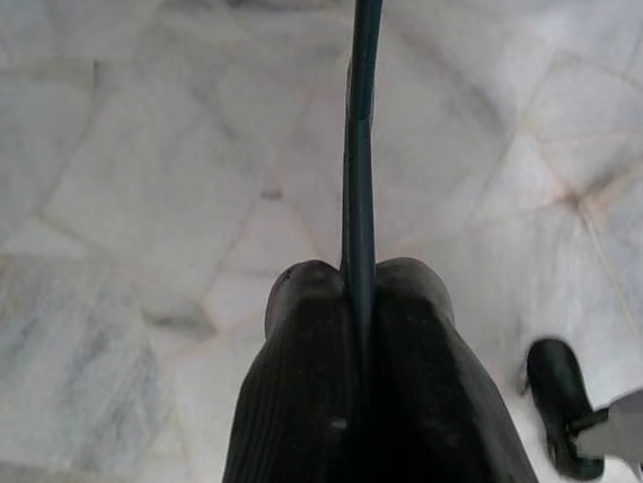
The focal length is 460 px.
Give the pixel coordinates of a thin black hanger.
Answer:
(360, 116)

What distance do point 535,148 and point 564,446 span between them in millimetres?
429

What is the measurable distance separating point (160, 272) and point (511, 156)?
572 millimetres

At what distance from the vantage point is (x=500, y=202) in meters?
0.691

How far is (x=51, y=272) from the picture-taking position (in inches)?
28.74

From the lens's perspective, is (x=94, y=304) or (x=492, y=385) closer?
(x=492, y=385)

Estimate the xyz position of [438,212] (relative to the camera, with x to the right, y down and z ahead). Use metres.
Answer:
(0.177, -0.043, 0.693)

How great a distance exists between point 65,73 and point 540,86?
32.46 inches

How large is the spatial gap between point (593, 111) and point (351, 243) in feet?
2.576

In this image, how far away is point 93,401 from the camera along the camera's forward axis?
0.678 metres

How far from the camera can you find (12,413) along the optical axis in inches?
26.90

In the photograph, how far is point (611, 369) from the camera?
641 mm

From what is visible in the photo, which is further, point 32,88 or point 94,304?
point 32,88

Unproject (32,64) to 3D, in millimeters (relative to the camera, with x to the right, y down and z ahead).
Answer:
(-534, -326, 842)

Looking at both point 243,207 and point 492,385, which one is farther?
point 243,207

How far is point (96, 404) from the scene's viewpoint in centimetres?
67.7

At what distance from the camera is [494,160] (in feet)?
2.305

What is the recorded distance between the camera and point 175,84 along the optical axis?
2.630 feet
